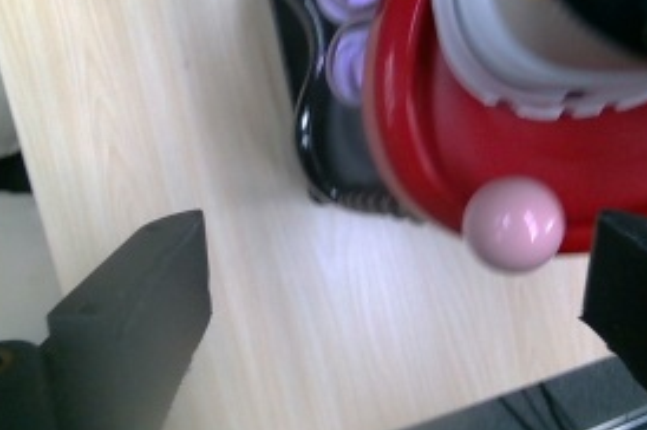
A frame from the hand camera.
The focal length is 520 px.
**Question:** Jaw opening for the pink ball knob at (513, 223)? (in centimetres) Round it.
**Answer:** 3 centimetres, roughly.

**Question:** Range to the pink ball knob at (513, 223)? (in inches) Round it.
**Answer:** Around 6 inches.

